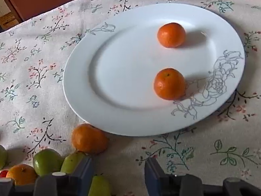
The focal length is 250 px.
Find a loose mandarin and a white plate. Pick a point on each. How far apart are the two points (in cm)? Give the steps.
Loose mandarin: pixel (88, 138), depth ≈ 21.9 cm
White plate: pixel (120, 66), depth ≈ 28.6 cm
Offset across the image ≈ 7.9 cm
Depth offset = 28.6 − 21.9 = 6.7 cm
Total distance = √(offset across the image² + depth offset²) = √(7.9² + 6.7²) = 10.4 cm
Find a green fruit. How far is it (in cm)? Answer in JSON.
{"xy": [47, 162], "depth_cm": 21.6}
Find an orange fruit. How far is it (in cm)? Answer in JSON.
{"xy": [21, 174], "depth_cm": 21.5}
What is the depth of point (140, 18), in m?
0.323
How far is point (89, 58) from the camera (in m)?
0.303
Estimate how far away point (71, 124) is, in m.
0.266
